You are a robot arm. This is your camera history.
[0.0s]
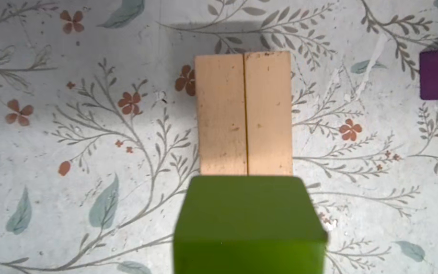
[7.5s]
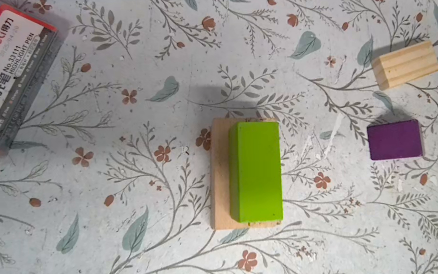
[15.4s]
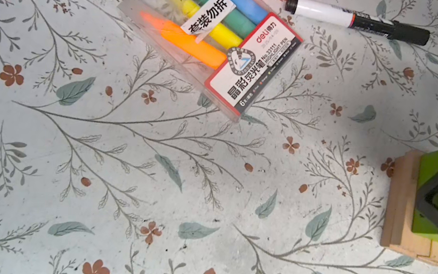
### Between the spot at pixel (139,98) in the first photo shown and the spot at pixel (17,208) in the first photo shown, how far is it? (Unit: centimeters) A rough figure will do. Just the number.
9

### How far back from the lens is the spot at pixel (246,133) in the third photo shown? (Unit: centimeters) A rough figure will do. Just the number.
28

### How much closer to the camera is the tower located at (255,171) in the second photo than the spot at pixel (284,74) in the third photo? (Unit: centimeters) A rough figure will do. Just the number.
9

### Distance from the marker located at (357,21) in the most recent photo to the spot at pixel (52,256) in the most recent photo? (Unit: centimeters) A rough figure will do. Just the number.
32

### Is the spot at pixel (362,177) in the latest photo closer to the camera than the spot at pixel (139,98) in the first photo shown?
no

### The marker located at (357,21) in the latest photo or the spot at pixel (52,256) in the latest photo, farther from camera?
marker located at (357,21) in the latest photo

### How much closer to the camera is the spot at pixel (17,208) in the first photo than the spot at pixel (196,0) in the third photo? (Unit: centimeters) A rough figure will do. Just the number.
9

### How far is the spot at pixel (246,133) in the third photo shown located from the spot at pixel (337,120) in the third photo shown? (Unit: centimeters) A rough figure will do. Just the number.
9

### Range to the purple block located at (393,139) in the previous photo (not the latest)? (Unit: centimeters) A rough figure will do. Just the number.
27

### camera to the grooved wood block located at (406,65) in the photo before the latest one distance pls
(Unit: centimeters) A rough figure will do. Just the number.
28

